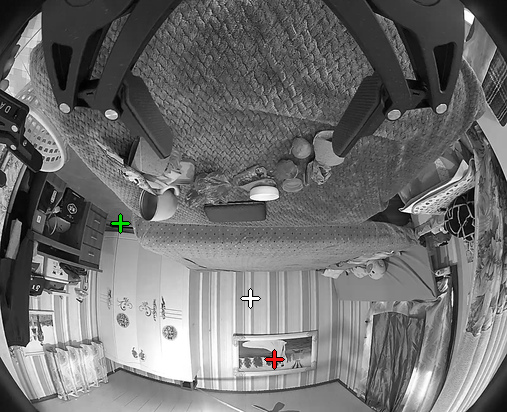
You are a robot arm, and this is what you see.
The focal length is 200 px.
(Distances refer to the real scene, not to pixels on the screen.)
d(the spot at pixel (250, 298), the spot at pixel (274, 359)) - 113.0 centimetres.
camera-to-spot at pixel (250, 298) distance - 279.7 centimetres.
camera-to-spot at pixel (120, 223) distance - 229.4 centimetres.
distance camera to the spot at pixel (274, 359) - 240.3 centimetres.
